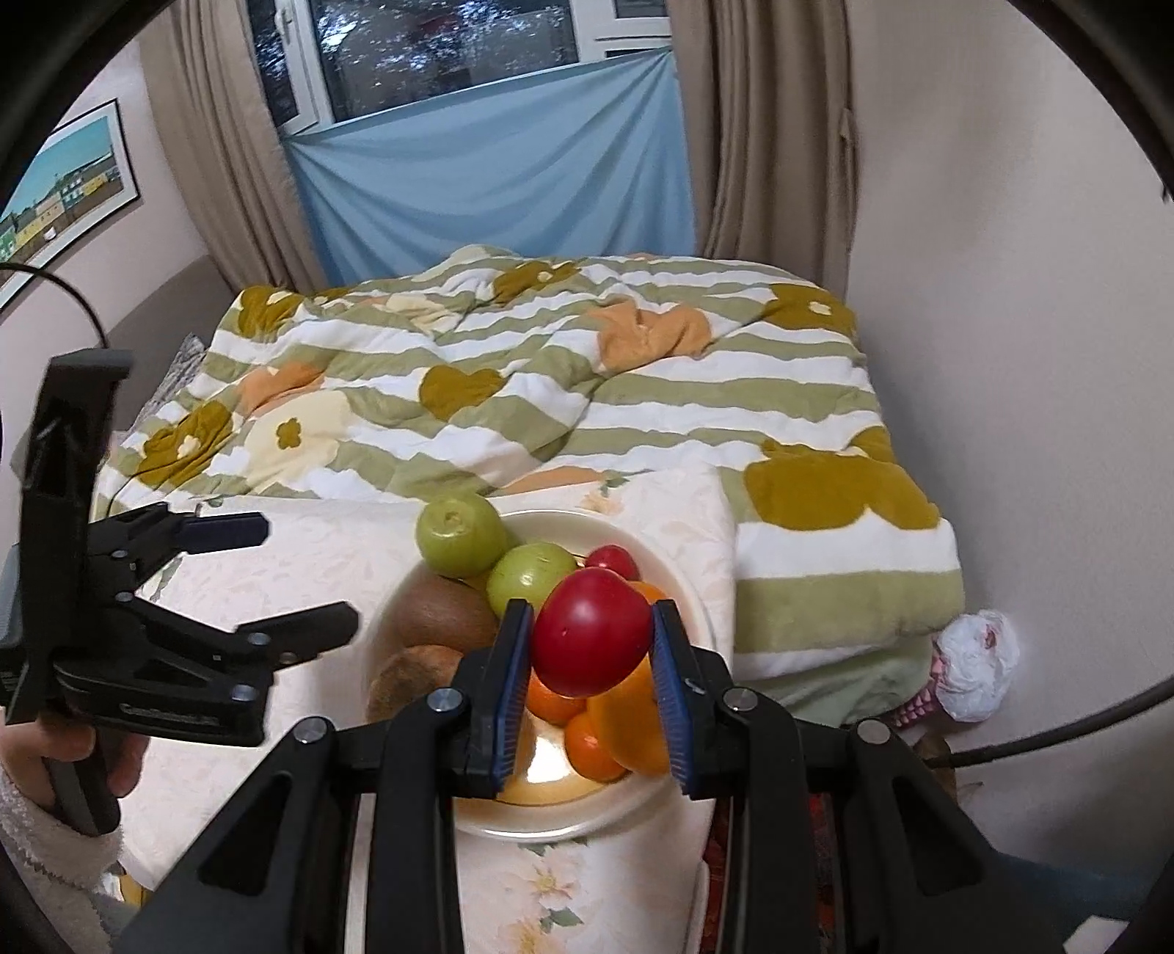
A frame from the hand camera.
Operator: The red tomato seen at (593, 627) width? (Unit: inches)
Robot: About 1.1 inches.
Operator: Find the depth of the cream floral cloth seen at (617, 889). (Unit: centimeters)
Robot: About 16.6 centimeters.
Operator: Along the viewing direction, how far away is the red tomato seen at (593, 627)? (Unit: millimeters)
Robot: About 101 millimeters.
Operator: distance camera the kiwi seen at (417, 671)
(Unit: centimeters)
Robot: About 19.2 centimeters.
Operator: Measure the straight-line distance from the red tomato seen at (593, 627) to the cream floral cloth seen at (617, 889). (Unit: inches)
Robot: About 7.1 inches.
